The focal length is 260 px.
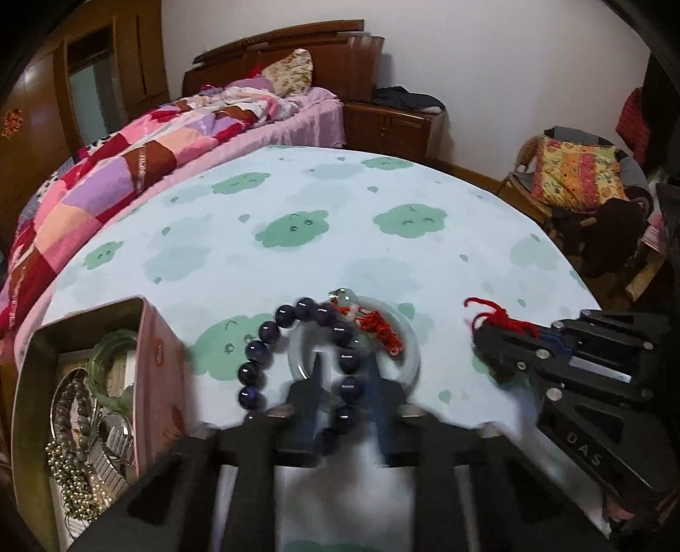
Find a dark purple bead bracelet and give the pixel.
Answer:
(271, 329)

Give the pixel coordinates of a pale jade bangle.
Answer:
(410, 339)

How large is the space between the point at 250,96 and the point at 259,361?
4.497 feet

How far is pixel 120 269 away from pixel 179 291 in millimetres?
92

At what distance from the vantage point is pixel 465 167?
1483 millimetres

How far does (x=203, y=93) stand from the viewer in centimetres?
132.7

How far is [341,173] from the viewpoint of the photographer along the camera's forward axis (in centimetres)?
27.7

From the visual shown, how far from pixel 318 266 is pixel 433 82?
1706 mm

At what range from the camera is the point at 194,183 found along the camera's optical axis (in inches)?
10.88

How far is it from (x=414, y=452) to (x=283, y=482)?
7.7cm

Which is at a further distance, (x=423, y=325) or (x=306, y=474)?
(x=423, y=325)

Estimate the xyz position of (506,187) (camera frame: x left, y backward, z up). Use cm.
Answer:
(-65.4, -83.6, 42.0)

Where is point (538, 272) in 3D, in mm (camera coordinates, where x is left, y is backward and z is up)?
(-169, -180, 17)

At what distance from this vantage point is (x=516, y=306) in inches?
6.41

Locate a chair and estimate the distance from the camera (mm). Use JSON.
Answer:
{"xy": [525, 190], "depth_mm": 720}

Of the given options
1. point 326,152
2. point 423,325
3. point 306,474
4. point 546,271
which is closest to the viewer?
point 306,474

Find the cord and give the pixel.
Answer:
(497,316)

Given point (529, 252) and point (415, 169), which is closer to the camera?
point (529, 252)

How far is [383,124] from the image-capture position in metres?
1.202

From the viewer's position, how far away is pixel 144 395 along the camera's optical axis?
3.41 inches

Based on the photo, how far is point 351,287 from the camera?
0.587ft

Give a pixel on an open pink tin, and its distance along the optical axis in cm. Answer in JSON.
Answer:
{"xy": [155, 365], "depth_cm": 10.6}

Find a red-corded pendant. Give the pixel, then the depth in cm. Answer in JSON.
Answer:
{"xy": [378, 329], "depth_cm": 13.5}
